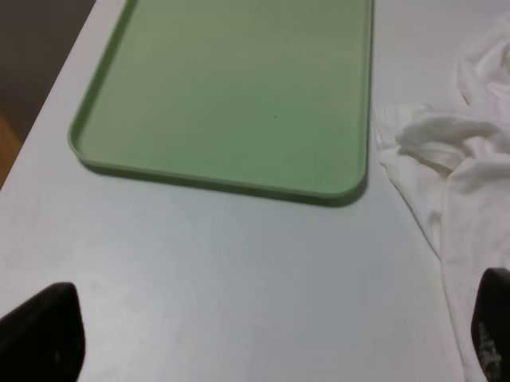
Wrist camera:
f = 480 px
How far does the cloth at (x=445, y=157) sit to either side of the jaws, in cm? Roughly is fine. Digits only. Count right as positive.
16
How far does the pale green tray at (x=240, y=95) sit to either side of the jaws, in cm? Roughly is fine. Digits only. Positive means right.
-2
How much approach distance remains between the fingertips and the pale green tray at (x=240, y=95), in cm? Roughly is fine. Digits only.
35
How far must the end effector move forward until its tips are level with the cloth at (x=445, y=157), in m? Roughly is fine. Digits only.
0.29
